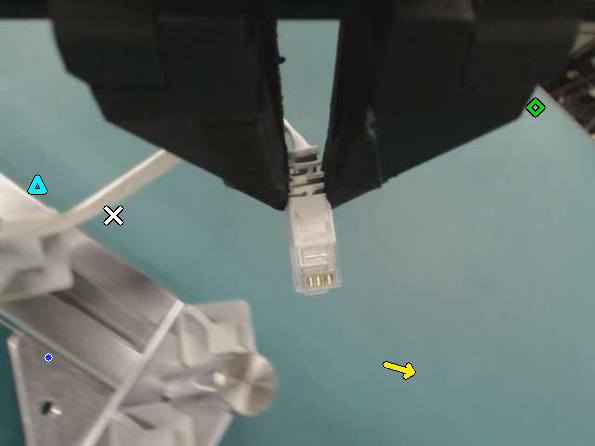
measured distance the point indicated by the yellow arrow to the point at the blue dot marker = 13.6 centimeters
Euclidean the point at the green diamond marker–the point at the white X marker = 21.9 centimeters
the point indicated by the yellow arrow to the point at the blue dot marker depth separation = 8.0 centimeters
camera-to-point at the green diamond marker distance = 30.8 centimeters
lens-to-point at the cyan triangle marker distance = 18.9 centimeters
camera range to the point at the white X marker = 19.7 centimeters
